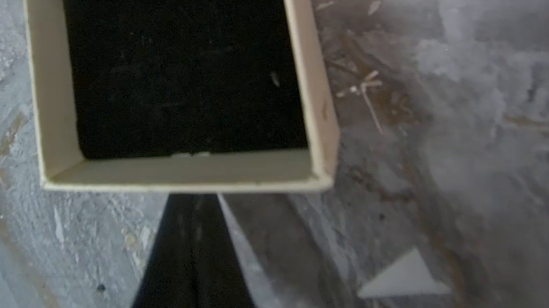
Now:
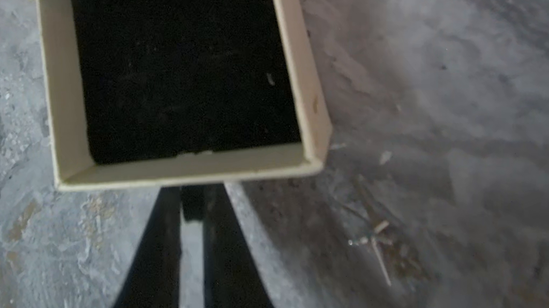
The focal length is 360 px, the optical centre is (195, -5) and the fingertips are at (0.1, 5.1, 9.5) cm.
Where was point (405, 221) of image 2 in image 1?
[395, 67]
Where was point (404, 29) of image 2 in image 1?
out of view
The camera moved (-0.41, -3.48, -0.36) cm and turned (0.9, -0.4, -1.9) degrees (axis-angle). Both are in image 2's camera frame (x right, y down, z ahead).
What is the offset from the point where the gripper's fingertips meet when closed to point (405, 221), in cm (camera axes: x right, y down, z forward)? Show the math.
Same point in image 1: (395, 67)
Lens distortion: small
Without the rotation = (395, 67) rotated by (-0.9, 0.4, 1.9) degrees = (396, 80)
Disparity in y = 80 - 221 = -141 px
Pixels from centre = 80 - (-5) = 85 px
Depth = (focal length × move down - pixels from centre × move ahead) / disparity = (360 × (-3.48) - 85 × (-0.36)) / (-141) = (-1252.8 - (-30.6)) / (-141) = -1222.2 / (-141) = 8.7 cm
Right of the camera ≈ 5.1 cm
Down from the camera ≈ 5.1 cm
From the fingertips = (right, down, depth) - fingertips = (5.1, 5.1, 8.7) - (0.1, 5.1, 9.5) = (5.0, 0.0, -0.8) cm
Between the fingers? no
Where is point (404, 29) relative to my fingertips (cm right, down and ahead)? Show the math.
Same point in image 1: out of view, so can't triangulate
Depth by eye ≈ 9.8 cm
Right of the camera = (x - centre x) × depth / focal length = (404 - 195) × 9.8 / 360 = 5.7 cm
Down from the camera = (y - centre y) × depth / focal length = (29 - (-5)) × 9.8 / 360 = 0.9 cm
From the fingertips = (right, down, depth) - fingertips = (5.7, 0.9, 9.8) - (0.1, 5.1, 9.5) = (5.6, -4.2, 0.3) cm
Between the fingers? no
